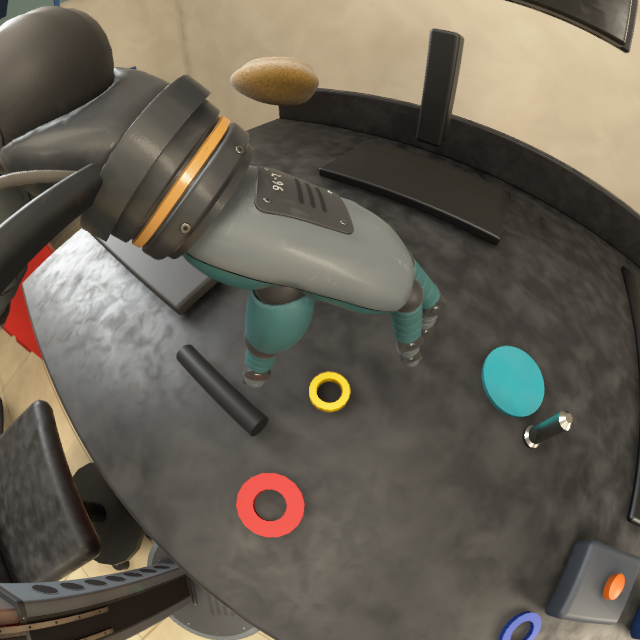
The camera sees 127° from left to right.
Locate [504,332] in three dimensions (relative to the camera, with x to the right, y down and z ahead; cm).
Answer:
(23.5, 1.6, 31.7)

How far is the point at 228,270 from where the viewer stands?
9.5cm

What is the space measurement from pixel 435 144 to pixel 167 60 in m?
3.34

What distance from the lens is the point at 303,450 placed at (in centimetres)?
24.7

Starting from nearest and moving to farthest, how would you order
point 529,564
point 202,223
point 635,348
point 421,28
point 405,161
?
point 202,223 → point 529,564 → point 635,348 → point 405,161 → point 421,28

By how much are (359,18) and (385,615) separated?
246.5cm

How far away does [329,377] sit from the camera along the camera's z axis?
0.28 metres

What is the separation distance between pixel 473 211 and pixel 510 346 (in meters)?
0.26

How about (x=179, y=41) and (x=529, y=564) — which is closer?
(x=529, y=564)

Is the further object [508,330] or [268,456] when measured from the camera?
[508,330]

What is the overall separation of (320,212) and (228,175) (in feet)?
0.13

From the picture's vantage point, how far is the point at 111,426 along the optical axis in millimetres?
250

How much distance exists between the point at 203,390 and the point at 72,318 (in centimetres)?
28.4

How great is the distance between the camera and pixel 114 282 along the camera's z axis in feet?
1.24

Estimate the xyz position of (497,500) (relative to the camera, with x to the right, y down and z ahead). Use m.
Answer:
(0.172, 0.175, 0.205)

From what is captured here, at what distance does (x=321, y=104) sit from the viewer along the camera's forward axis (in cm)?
70.1

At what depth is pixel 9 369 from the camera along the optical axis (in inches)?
46.34

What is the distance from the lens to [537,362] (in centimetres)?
29.0

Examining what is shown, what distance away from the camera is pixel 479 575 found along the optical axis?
16.3cm

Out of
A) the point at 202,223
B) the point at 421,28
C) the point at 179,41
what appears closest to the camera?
the point at 202,223

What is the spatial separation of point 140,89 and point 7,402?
7.606ft

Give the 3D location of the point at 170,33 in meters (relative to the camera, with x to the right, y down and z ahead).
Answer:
(-1.554, -2.978, 1.635)

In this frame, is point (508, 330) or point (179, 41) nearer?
point (508, 330)
